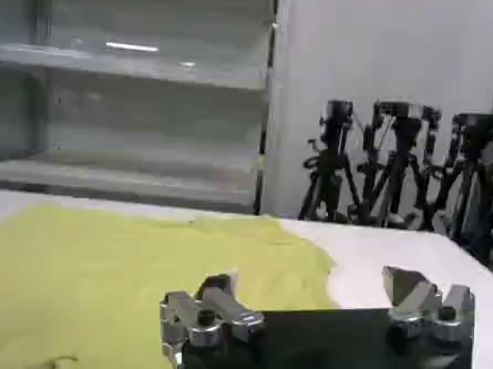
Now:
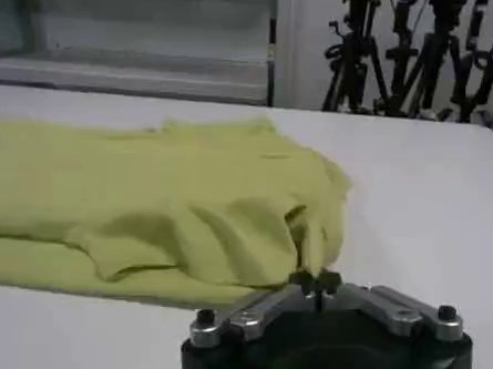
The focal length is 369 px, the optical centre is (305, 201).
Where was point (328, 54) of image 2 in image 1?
[306, 165]
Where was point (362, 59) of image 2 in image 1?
[337, 171]
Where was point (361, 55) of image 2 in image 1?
[336, 169]
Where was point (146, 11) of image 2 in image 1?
[146, 123]
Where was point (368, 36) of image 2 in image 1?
[342, 153]
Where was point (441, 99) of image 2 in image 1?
[406, 205]
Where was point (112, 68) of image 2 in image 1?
[111, 171]
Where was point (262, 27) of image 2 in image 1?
[250, 139]
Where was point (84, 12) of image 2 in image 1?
[89, 122]
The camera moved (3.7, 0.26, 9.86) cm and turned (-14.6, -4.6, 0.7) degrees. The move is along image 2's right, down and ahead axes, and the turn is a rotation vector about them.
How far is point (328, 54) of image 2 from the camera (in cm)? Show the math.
In image 1: (306, 165)
Lens distortion: small
Without the rotation = (306, 165) rotated by (14.6, 4.6, -0.7) degrees = (336, 65)
Shift in y = 65 − 54 = 11 px
Pixels from centre = 65 − 201 = -136 px
Depth = (focal length × move down − pixels from centre × move ahead) / shift = (369 × 0.26 − (-136) × 9.86) / 11 = (95.94 − (-1340.96)) / 11 = 1436.9 / 11 = 130.6 cm
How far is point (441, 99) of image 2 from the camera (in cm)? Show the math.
In image 1: (406, 205)
Lens distortion: small
Without the rotation = (406, 205) rotated by (14.6, 4.6, -0.7) degrees = (442, 106)
Shift in y = 106 − 99 = 7 px, too small to triangulate
Estimated depth ≈ 131.5 cm
